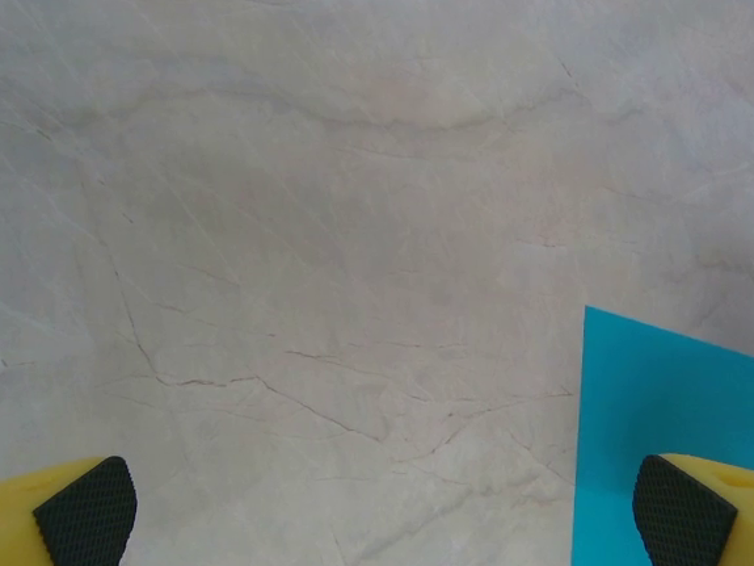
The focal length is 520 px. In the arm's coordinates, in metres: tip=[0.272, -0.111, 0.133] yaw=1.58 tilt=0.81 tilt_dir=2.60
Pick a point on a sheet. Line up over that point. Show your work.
Sheet: pixel (666, 405)
Spot straight below the gripper: (232, 440)
Error right in the picture ≈ 0.255 m
Error up in the picture ≈ 0.009 m
Picture right, in the arm's axes = (cos(yaw), sin(yaw)) = (cos(1.58), sin(1.58)) = (-0.009, 1.000)
Picture up, in the arm's axes = (-sin(yaw), cos(yaw)) = (-1.000, -0.009)
Move = error right × picture right + error up × picture up = 0.255 × (-0.009, 1.000) + 0.009 × (-1.000, -0.009) = (-0.011, 0.255) m
Target = tip + move = (0.272, -0.111) + (-0.011, 0.255) = (0.261, 0.144) m
Distance to move = √((-0.011)² + 0.255²) = 0.255 m
Lined up before moving (within 0.02 m)? 0.255 ≥ 0.02, so no
